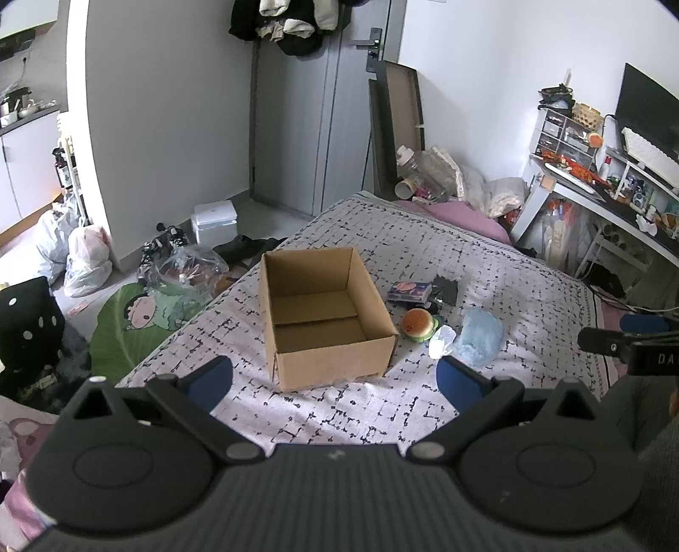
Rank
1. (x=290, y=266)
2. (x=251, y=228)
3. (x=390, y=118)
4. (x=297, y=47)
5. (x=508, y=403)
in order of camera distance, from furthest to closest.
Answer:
1. (x=251, y=228)
2. (x=297, y=47)
3. (x=390, y=118)
4. (x=290, y=266)
5. (x=508, y=403)

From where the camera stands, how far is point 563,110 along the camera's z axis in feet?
2.490

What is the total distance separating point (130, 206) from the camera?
1.137m

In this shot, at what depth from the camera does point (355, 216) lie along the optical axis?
79.6 centimetres

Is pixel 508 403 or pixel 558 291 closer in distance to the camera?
pixel 508 403

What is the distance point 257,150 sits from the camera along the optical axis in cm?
165.8

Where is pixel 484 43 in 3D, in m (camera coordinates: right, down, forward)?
(0.569, -0.915, 0.843)

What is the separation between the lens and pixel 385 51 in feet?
3.439

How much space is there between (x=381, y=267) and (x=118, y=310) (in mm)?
1049

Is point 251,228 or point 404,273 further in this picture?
point 251,228

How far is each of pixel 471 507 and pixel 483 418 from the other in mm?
32

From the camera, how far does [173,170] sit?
1.265 m

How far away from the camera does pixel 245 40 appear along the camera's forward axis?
1161 millimetres

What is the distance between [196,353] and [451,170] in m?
0.887

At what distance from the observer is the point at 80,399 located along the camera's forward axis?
64 mm

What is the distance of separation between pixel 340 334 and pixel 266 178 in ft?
4.824

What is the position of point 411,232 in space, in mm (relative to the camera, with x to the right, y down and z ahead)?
(187, -126, 760)

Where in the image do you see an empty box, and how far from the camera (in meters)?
(327, 314), 0.530 meters
